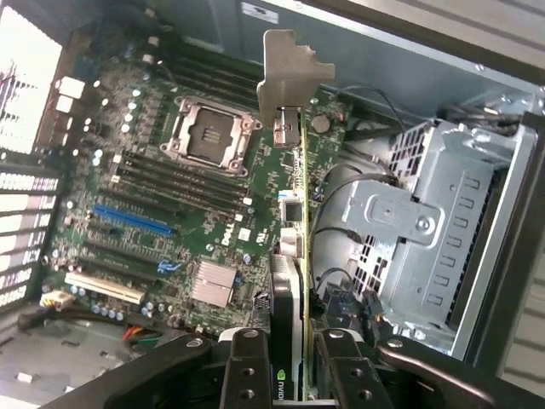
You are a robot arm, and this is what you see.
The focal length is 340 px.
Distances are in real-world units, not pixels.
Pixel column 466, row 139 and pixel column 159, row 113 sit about 30.5 cm from each other.
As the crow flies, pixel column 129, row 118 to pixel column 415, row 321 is 35.3 cm.
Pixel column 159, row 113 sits 37.4 cm from the camera.
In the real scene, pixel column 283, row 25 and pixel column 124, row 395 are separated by 28.1 cm, point to point.
